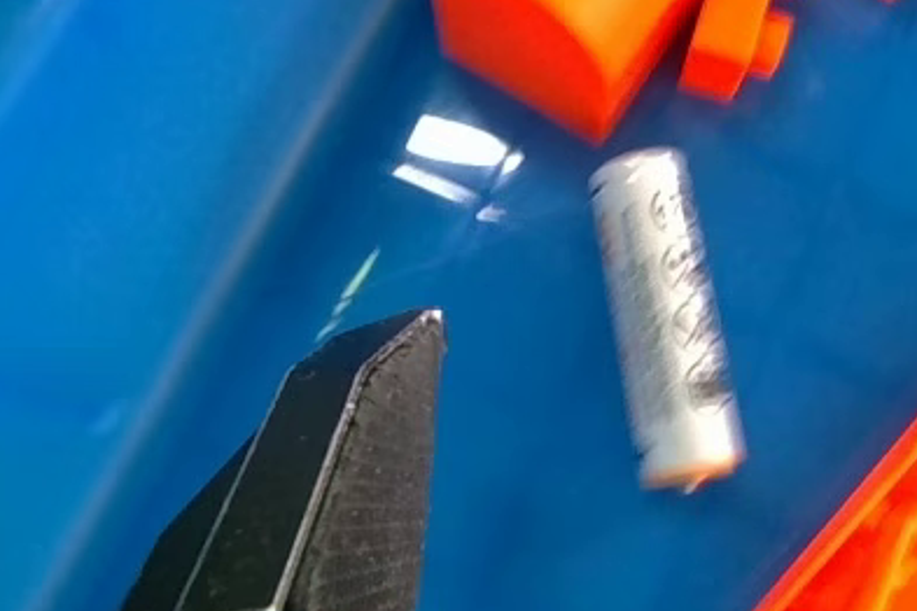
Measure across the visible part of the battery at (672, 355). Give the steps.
Real size ≈ 4.9 cm
Edges: (633, 151), (697, 486)
Size in the image = √((697 − 633)² + (486 − 151)²) = 341 px
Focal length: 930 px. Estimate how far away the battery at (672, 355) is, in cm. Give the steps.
Depth = focal length × real size ÷ size in the image = 930 × 4.9 ÷ 341 = 13.4 cm
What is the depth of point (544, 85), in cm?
14.0
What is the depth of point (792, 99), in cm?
15.2
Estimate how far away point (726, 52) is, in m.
0.140
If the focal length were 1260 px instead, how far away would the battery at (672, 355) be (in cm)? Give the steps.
Depth = focal length × real size ÷ size in the image = 1260 × 4.9 ÷ 341 = 18.1 cm
